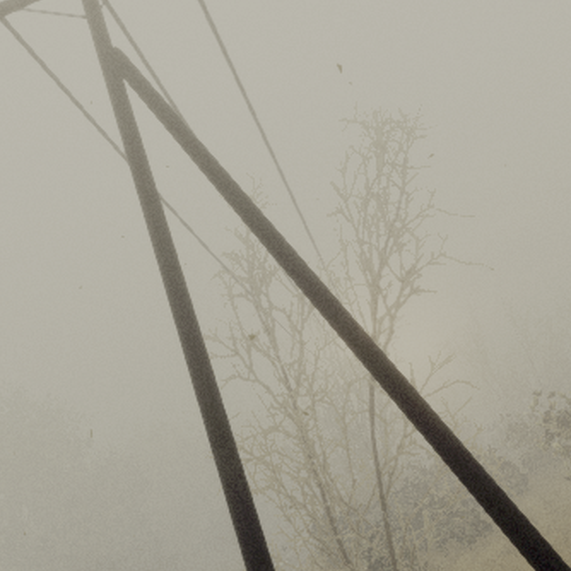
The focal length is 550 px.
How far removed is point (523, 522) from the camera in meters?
4.78

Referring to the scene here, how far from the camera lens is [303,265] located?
5.92 m

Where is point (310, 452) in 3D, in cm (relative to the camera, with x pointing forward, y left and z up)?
(1208, -58, -376)

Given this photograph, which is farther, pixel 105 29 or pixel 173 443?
pixel 173 443

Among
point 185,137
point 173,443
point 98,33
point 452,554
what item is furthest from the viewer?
point 173,443

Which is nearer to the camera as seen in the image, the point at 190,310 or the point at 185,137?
the point at 190,310

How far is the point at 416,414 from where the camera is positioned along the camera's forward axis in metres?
5.23

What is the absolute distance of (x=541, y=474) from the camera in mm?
26530

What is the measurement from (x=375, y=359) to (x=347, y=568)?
7872mm

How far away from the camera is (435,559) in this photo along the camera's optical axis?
19807mm

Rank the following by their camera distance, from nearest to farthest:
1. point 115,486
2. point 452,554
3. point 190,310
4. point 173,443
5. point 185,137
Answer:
point 190,310 → point 185,137 → point 452,554 → point 115,486 → point 173,443

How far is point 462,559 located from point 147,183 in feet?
55.4

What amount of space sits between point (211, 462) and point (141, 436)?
10.3 m

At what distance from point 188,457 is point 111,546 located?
1888cm

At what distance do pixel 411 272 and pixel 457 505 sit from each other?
40.6 ft

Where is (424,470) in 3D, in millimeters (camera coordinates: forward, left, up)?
(27348, -7214, -9606)
